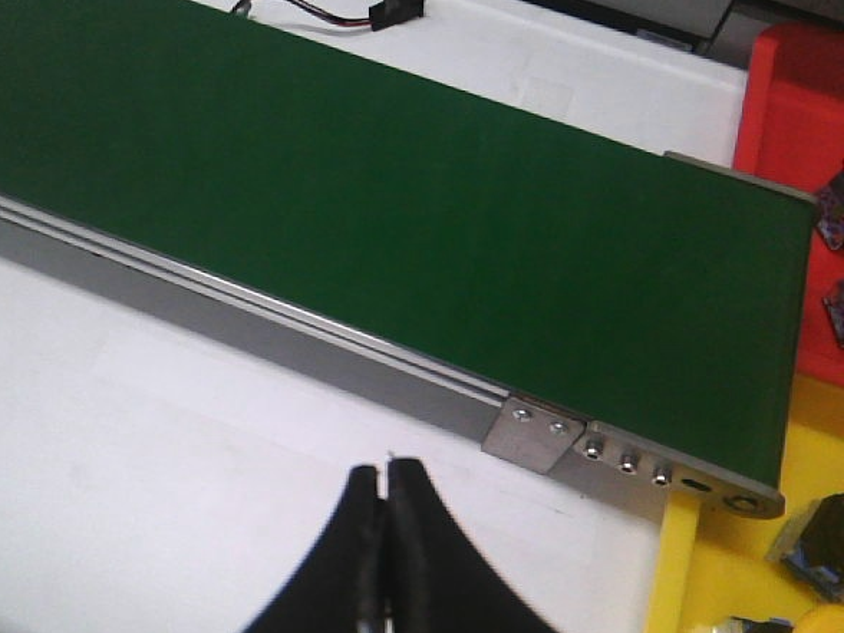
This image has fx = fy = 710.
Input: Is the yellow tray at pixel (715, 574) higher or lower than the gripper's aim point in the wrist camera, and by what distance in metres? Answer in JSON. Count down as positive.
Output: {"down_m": 0.152}
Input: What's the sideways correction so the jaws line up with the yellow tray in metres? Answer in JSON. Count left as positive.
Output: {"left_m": -0.150}
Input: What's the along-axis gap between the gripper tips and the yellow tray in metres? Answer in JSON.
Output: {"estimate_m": 0.171}
